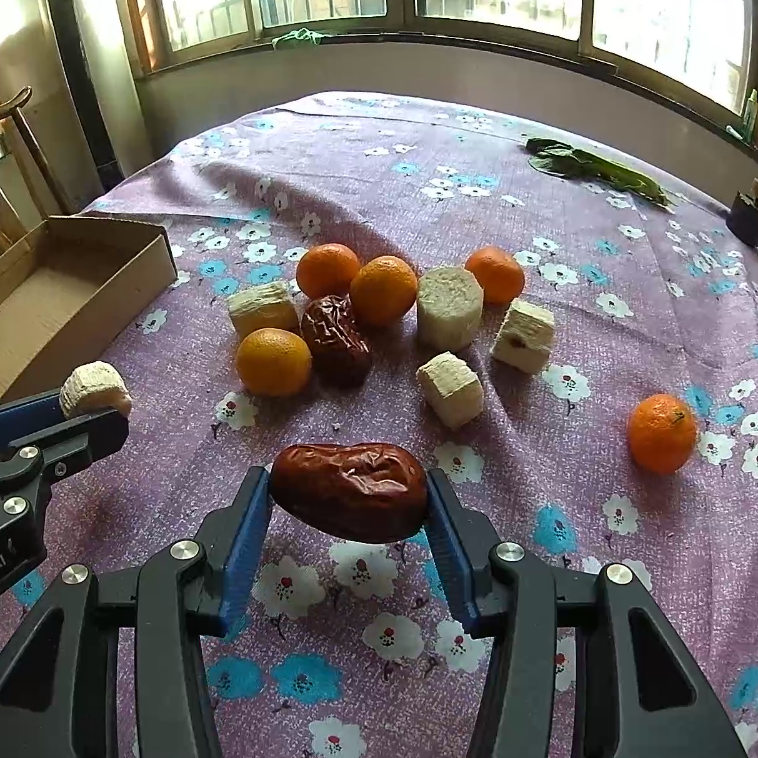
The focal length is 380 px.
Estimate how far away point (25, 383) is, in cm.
15.4
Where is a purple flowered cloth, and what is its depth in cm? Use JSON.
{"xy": [347, 657], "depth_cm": 10.6}
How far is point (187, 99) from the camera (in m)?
1.353
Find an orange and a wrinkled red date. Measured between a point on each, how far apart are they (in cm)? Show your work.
Orange: at (274, 359), depth ≈ 15.9 cm
Wrinkled red date: at (364, 493), depth ≈ 10.0 cm
Gap across the image ≈ 5.2 cm
Depth gap = 15.9 - 10.0 = 5.9 cm
Straight-line distance = √(gap across the image² + depth gap²) = √(5.2² + 5.9²) = 7.9 cm
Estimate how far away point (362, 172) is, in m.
0.326
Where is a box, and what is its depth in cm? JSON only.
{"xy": [48, 308], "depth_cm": 23.6}
